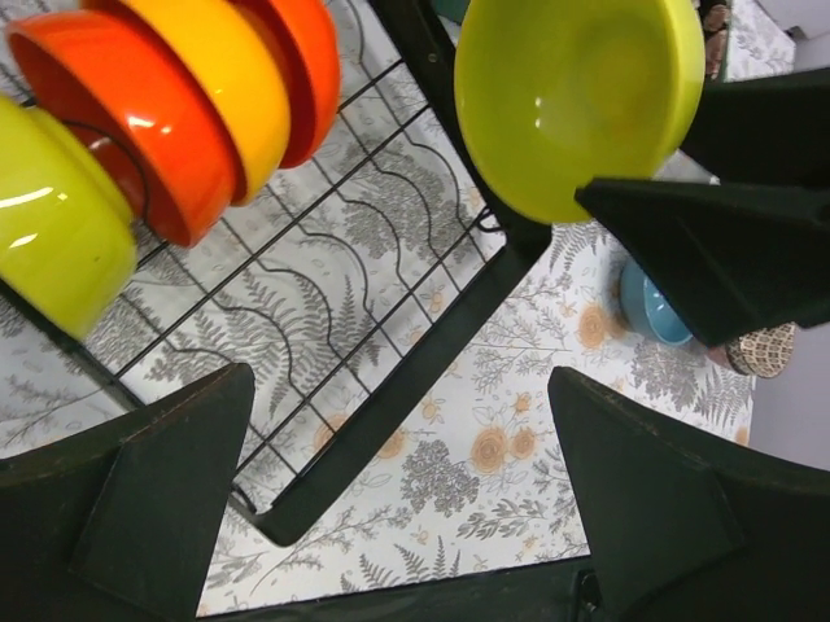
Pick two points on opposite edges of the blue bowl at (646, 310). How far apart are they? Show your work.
Physical span ~ 8.9 cm
Edge pixels: (621, 277), (672, 345)
Apparent span = sqrt((672 - 621)**2 + (345 - 277)**2) = 85 px
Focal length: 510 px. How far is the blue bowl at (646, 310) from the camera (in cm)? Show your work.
Depth = focal length * physical span / apparent span = 510 * 8.9 / 85 = 53.4 cm
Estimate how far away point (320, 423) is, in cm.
36.0
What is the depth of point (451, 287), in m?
0.417
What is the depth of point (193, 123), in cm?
20.3
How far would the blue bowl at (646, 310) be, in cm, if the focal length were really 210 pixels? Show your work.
Depth = focal length * physical span / apparent span = 210 * 8.9 / 85 = 22.0 cm
